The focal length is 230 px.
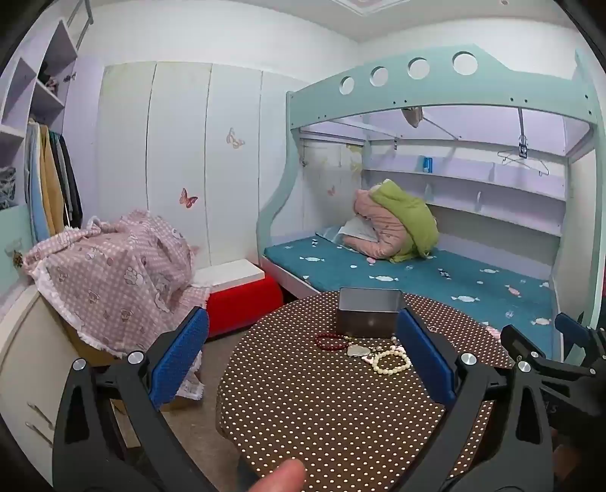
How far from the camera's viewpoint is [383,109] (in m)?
0.97

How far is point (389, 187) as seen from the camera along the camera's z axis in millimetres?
1609

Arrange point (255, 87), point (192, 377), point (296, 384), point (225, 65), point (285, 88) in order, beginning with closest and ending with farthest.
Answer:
point (296, 384), point (192, 377), point (225, 65), point (255, 87), point (285, 88)

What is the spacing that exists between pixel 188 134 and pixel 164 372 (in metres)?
1.57

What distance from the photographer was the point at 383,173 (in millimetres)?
2067

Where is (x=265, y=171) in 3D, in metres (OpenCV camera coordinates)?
(-0.282, -0.538, 1.650)

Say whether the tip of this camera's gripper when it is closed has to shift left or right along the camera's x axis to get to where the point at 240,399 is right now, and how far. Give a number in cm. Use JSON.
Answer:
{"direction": "left", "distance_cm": 9.8}

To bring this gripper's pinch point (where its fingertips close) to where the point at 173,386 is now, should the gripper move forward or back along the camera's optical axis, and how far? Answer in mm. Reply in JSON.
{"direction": "back", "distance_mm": 65}

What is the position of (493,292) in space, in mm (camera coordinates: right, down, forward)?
(1124, 289, 1009)

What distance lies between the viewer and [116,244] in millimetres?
600

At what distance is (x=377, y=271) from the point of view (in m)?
1.42

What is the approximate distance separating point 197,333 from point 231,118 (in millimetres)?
1644

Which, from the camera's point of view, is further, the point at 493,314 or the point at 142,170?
the point at 142,170

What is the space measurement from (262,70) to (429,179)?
1.59 metres

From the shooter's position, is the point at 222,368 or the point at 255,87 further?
the point at 255,87

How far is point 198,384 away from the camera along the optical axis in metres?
0.83

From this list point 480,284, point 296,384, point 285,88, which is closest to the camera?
point 296,384

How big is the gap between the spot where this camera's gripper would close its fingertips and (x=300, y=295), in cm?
129.9

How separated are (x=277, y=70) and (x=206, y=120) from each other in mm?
724

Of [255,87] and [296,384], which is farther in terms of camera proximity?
[255,87]

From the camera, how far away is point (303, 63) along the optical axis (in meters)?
1.56

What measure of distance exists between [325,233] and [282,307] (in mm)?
1499

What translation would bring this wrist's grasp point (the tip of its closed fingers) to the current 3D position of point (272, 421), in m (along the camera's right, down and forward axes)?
(-0.045, 0.220, 0.130)

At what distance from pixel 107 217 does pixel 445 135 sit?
251.2cm

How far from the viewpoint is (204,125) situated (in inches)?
51.07

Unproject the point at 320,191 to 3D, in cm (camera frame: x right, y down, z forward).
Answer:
(14.6, -45.6, 199.5)

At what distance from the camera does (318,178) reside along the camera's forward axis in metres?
1.95
